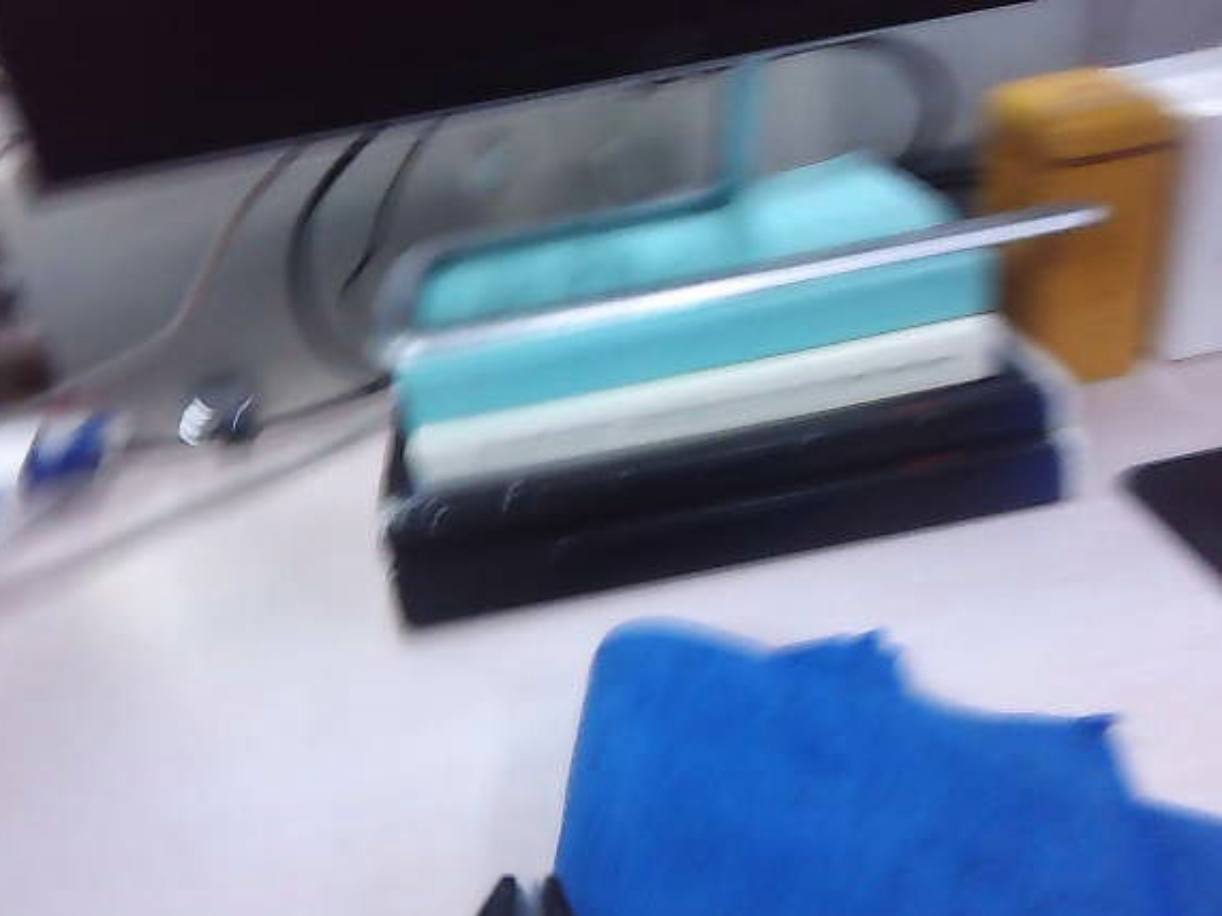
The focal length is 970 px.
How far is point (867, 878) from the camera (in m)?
0.262
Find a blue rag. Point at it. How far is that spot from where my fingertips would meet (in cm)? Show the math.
Where the fingertips would meet: pixel (527, 889), depth ≈ 9.6 cm
Blue rag: pixel (792, 850), depth ≈ 27.1 cm
Forward = object depth − fingertip depth = 27.1 − 9.6 = 17.5 cm
Right of the fingertips ≈ 5.8 cm
Down from the fingertips ≈ 5.7 cm
Total distance = √(forward² + right² + down²) = √(17.5² + 5.8² + 5.7²) = 19.3 cm
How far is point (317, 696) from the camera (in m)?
0.395
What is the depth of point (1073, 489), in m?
0.417
